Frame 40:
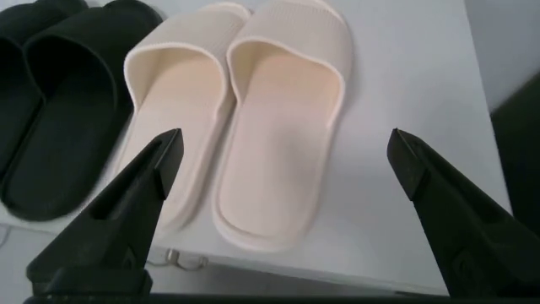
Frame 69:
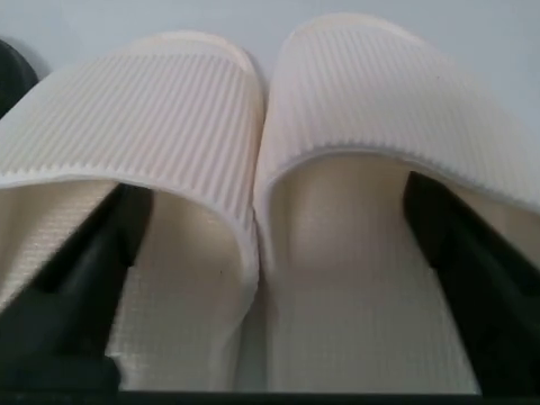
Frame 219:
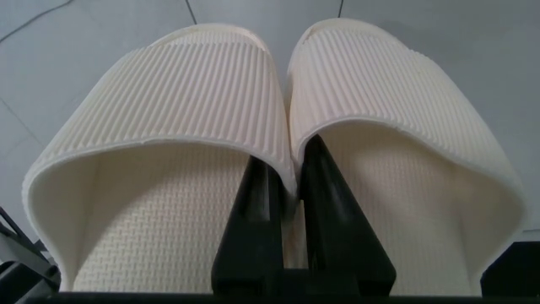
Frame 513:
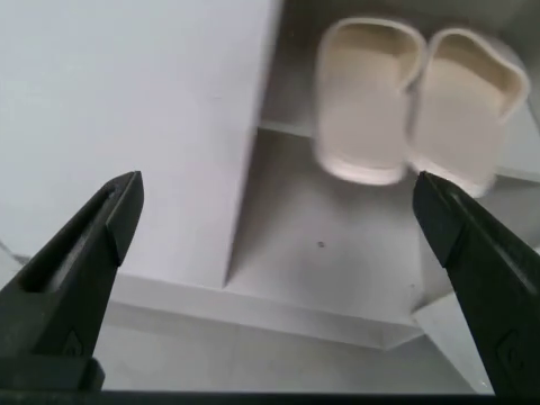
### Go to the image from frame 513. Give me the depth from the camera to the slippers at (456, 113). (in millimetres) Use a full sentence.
The estimated depth of the slippers at (456, 113) from the camera is 287 mm.

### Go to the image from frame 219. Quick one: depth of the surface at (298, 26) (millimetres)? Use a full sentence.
The depth of the surface at (298, 26) is 446 mm.

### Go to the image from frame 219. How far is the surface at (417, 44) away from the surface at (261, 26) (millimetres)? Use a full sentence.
The real-world distance between the surface at (417, 44) and the surface at (261, 26) is approximately 249 mm.

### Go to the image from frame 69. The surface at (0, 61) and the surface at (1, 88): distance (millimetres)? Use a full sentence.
The surface at (1, 88) lies at a distance from the surface at (0, 61) of about 14 mm.

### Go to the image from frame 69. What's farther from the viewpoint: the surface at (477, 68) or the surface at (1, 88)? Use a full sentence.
Out of the surface at (477, 68) and the surface at (1, 88), the one further from the camera is the surface at (477, 68).

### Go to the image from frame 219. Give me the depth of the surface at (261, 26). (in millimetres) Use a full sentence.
The camera depth at the surface at (261, 26) is 476 mm.

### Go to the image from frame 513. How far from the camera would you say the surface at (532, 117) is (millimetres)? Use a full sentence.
The surface at (532, 117) appears at a camera distance of 325 mm.

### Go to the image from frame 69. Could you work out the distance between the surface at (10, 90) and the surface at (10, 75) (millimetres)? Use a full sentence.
Going straight from the surface at (10, 90) to the surface at (10, 75) covers 8 mm.

